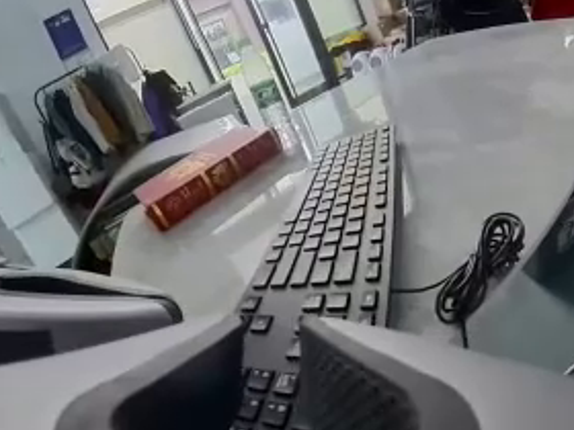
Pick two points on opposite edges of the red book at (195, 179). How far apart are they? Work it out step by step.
Physical size ~ 27.1 cm
Endpoints: (146, 213), (272, 129)
Size in the image = sqrt((272 - 146)**2 + (213 - 129)**2) = 151 px
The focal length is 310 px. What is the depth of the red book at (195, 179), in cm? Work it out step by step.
Distance from the camera = focal length * physical size / size in the image = 310 * 27.1 / 151 = 55.6 cm
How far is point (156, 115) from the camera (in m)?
2.92
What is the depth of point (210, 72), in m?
3.68
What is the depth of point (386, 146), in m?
0.37
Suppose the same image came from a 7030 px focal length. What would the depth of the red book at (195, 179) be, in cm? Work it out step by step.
Distance from the camera = focal length * physical size / size in the image = 7030 * 27.1 / 151 = 1261.7 cm
